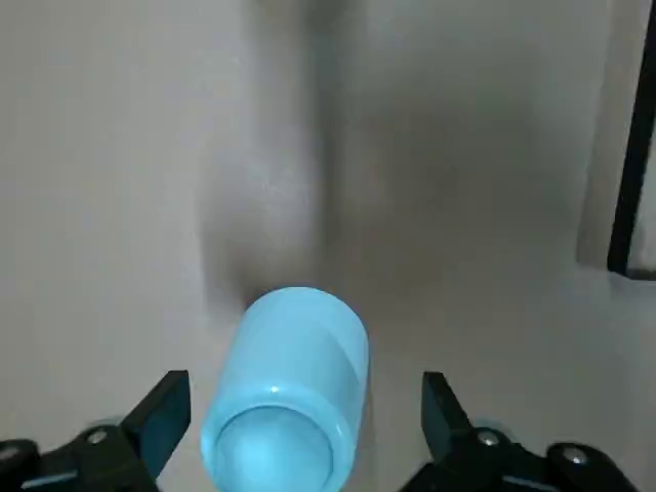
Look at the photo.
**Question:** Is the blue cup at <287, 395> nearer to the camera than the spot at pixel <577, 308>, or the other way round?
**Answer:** The blue cup at <287, 395> is the nearer one.

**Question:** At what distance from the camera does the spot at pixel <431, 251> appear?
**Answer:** Maybe 20.4 centimetres.

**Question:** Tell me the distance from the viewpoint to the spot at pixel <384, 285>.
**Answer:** Estimated at 20.8 centimetres.

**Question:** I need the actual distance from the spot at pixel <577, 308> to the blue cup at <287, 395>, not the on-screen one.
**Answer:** ~16.4 centimetres

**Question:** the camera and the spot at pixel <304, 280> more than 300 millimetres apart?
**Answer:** No

